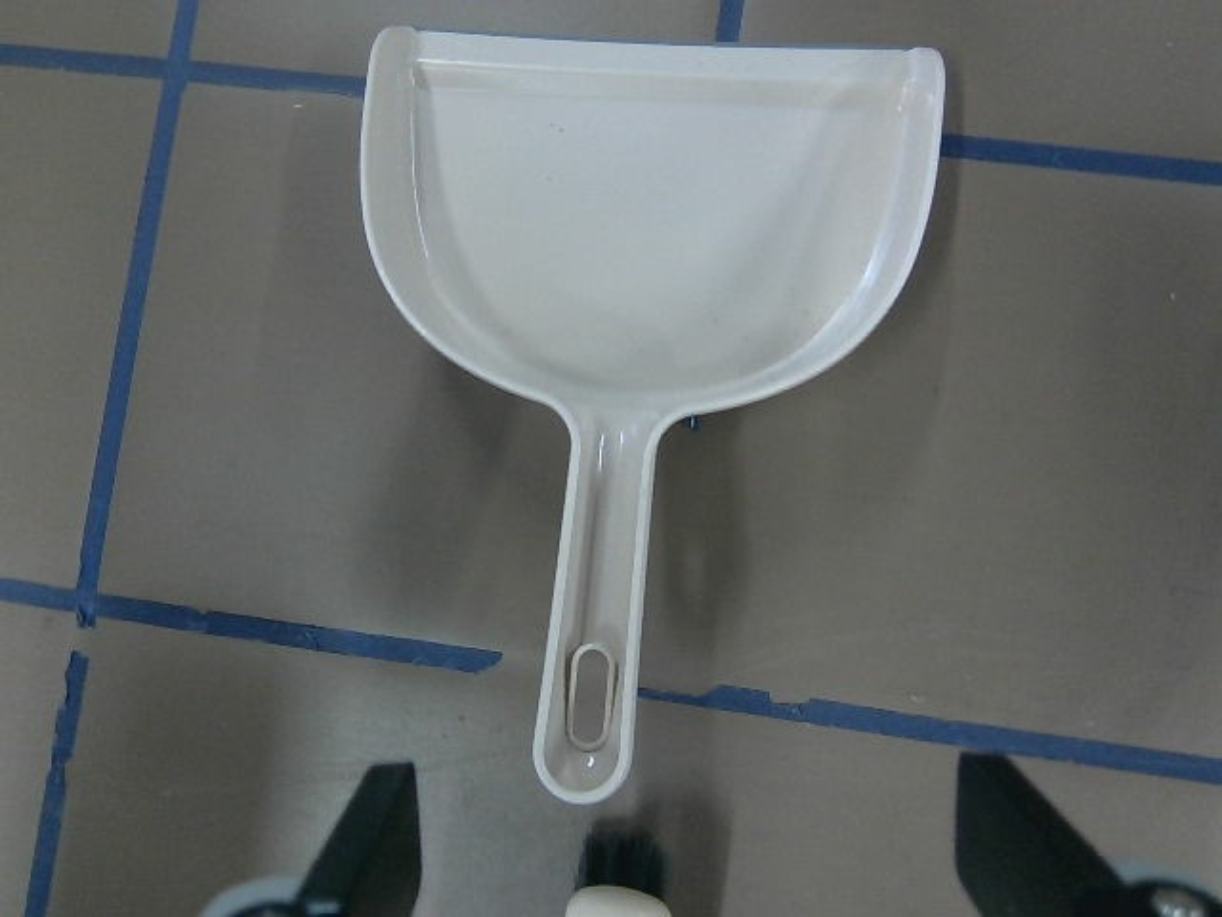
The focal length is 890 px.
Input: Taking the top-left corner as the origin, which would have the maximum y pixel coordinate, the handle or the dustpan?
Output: the handle
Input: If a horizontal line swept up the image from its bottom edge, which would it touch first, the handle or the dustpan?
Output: the handle
